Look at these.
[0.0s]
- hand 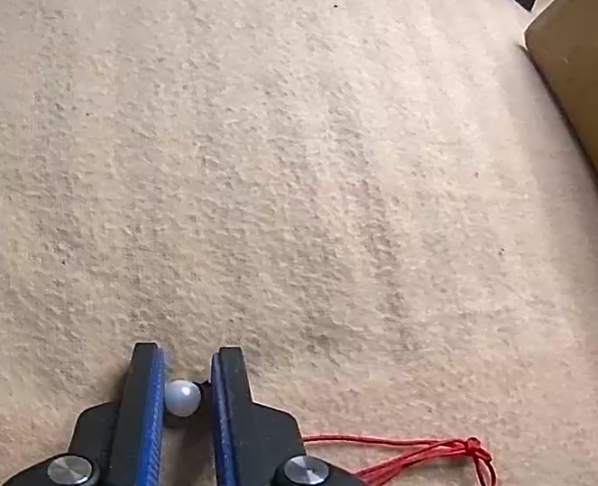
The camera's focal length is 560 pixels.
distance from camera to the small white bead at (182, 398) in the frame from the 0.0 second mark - 11.7 cm
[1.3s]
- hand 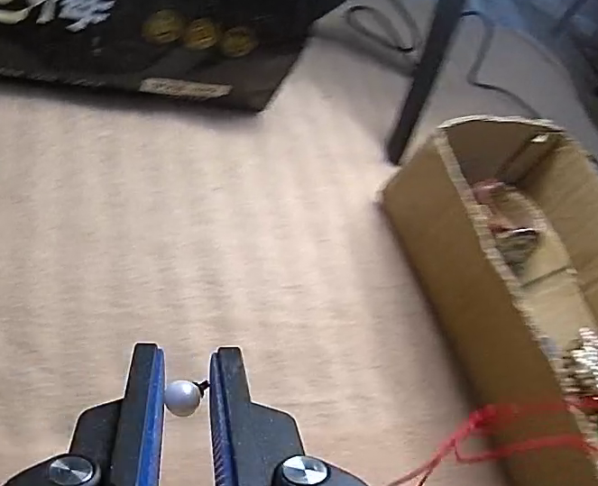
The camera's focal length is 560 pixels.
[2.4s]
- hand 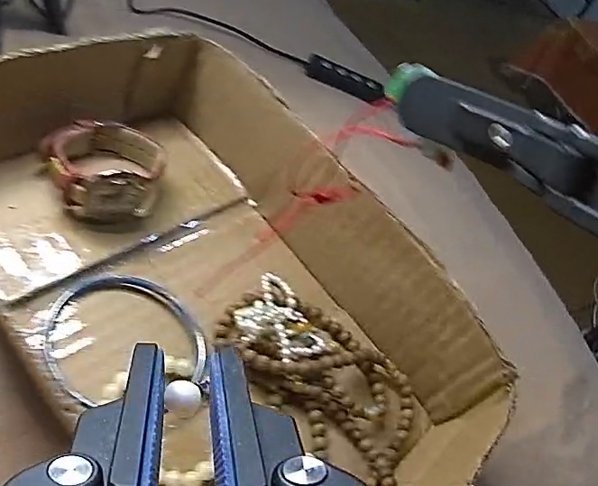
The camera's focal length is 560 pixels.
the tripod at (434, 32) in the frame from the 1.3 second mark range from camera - 33.2 cm
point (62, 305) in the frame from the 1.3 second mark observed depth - 21.0 cm
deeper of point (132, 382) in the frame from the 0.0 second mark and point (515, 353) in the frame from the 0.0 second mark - point (515, 353) in the frame from the 0.0 second mark
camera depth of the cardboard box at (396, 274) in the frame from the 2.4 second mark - 28.2 cm
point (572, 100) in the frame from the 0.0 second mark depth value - 21.6 cm
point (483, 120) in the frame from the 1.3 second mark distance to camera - 31.6 cm
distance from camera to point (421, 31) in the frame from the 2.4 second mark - 159.4 cm
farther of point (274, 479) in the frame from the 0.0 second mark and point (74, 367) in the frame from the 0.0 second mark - point (74, 367) in the frame from the 0.0 second mark
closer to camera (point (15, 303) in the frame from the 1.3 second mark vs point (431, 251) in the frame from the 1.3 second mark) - point (15, 303) in the frame from the 1.3 second mark
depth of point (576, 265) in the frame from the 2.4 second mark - 121.1 cm
